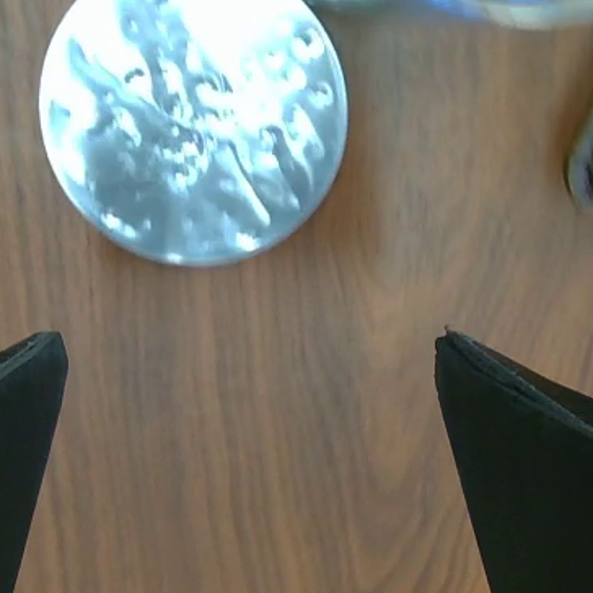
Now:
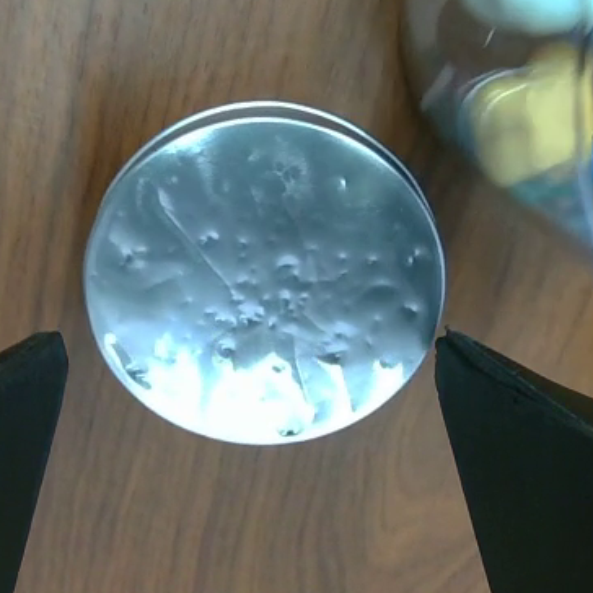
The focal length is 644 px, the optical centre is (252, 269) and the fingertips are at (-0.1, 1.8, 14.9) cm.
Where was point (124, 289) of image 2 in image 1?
[80, 143]
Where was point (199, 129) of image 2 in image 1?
out of view
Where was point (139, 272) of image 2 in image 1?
[87, 124]
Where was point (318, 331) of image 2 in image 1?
[249, 134]
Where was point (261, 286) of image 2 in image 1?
[190, 107]
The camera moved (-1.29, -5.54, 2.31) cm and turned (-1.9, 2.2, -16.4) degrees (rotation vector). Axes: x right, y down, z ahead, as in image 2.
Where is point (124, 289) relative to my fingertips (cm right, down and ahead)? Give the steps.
Match in image 1: (80, 143)
Lens distortion: small
With the camera's turn undone = (80, 143) rotated by (1.9, -2.2, 16.4) degrees = (99, 72)
Shift in y = 72 − 289 = -217 px
Pixels from centre = 72 − 269 = -197 px
Depth = (focal length × move down − pixels from centre × move ahead) / shift = (644 × (-5.54) − (-197) × 2.31) / (-217) = (-3567.76 − (-455.07)) / (-217) = -3112.69 / (-217) = 14.3 cm
Right of the camera = (x − centre x) × depth / focal length = (124 − 252) × 14.3 / 644 = -2.8 cm
Down from the camera = (y − centre y) × depth / focal length = (289 − 269) × 14.3 / 644 = 0.4 cm
Offset = (right, down, depth) − fingertips = (-2.8, 0.4, 14.3) − (-0.1, 1.8, 14.9) = (-2.7, -1.4, -0.6) cm
Would closing now pinch that exact spot? maybe
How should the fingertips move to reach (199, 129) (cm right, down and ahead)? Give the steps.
Match in image 1: out of view, so can't triangulate
Estimated depth ≈ 13.3 cm
Right of the camera = (x − centre x) × depth / focal length = (199 − 252) × 13.3 / 644 = -1.1 cm
Down from the camera = (y − centre y) × depth / focal length = (129 − 269) × 13.3 / 644 = -2.9 cm
Offset = (right, down, depth) − fingertips = (-1.1, -2.9, 13.3) − (-0.1, 1.8, 14.9) = (-1.0, -4.7, -1.6) cm
Would closing now pinch that exact spot? no
